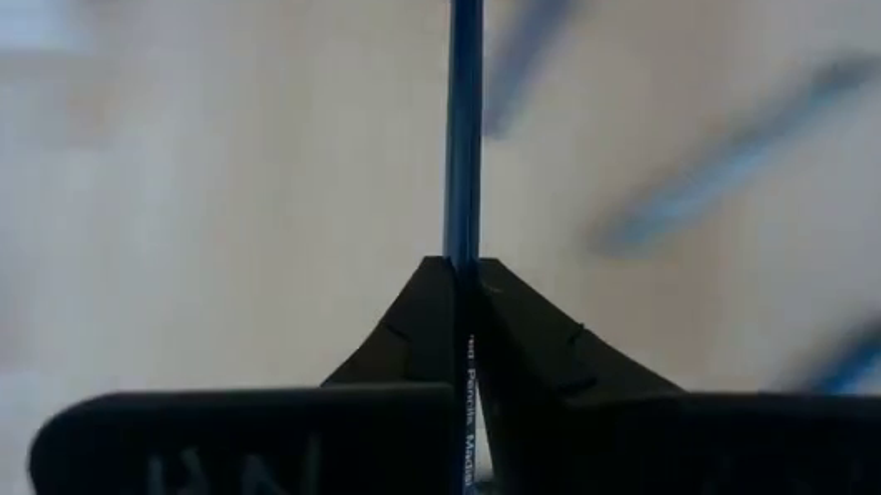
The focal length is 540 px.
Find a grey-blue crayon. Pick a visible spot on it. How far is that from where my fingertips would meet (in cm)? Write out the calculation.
Where the fingertips would meet: at (467, 295), depth ≈ 11.0 cm
Grey-blue crayon: at (850, 73), depth ≈ 15.5 cm
Ahead = object depth - fingertip depth = 15.5 - 11.0 = 4.5 cm
Right of the fingertips ≈ 11.6 cm
Down from the fingertips ≈ -5.6 cm
Total distance = sqrt(ahead^2 + right^2 + down^2) = sqrt(4.5^2 + 11.6^2 + (-5.6)^2) = 13.6 cm
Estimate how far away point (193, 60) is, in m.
0.238
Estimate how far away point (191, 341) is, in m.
0.234
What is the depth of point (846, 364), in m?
0.155
